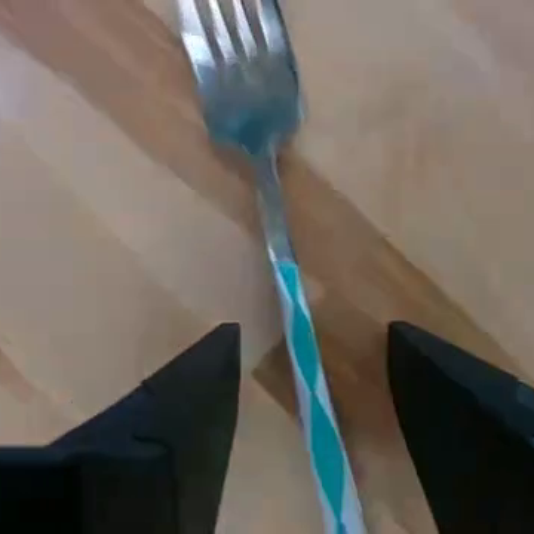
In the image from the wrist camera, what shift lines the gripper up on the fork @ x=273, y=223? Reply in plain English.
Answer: Shift 0.013 metres left and 0.025 metres up.
